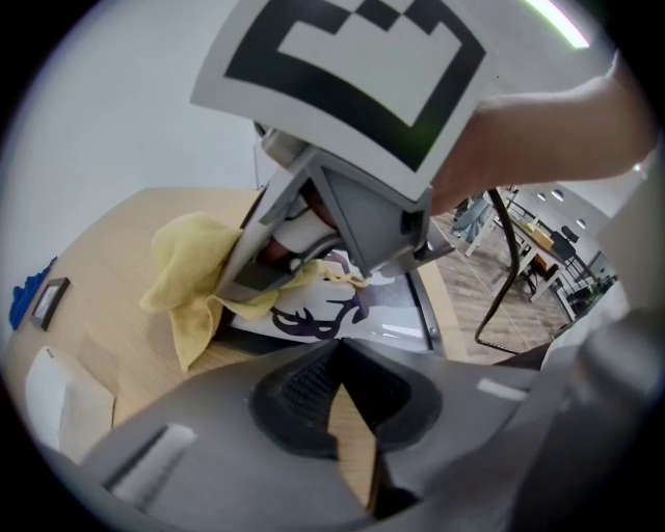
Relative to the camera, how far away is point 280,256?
0.095m

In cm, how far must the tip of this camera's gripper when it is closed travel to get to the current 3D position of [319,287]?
5.8

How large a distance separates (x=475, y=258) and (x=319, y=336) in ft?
8.760

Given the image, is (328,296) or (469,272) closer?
(328,296)

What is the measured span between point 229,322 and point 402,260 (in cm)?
15.0

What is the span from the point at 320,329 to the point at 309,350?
54mm

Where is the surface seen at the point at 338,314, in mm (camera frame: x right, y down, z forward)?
(4, 44, 135)

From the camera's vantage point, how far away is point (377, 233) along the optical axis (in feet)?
0.231

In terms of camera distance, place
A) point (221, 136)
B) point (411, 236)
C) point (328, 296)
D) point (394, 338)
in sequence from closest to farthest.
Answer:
point (411, 236) < point (394, 338) < point (328, 296) < point (221, 136)

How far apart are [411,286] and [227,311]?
191 millimetres

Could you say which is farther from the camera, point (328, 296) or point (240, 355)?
point (328, 296)

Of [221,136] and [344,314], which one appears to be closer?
[344,314]

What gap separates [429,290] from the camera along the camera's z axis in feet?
0.593

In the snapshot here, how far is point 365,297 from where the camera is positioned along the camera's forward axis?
153 millimetres

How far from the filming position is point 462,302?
119.7 centimetres

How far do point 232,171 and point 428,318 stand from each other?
1.256 meters

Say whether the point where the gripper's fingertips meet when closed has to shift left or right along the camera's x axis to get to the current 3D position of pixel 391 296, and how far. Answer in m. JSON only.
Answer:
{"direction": "right", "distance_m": 0.052}

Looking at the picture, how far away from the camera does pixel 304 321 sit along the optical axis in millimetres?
126

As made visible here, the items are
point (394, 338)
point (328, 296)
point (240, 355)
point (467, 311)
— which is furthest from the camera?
point (467, 311)

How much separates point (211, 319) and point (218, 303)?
0.014m

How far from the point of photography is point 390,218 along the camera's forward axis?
66 millimetres

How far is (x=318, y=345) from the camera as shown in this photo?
0.256 ft

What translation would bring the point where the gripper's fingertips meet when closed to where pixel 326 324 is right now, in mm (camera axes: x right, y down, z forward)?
(-14, -3, 17)

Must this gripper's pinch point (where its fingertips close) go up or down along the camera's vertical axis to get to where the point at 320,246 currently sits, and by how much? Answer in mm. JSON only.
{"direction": "up", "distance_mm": 65}

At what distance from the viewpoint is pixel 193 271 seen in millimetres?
89

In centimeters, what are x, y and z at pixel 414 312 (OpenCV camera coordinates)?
(8.2, 4.8, 14.6)

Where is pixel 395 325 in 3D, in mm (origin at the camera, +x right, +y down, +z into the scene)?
(56, 56, 133)
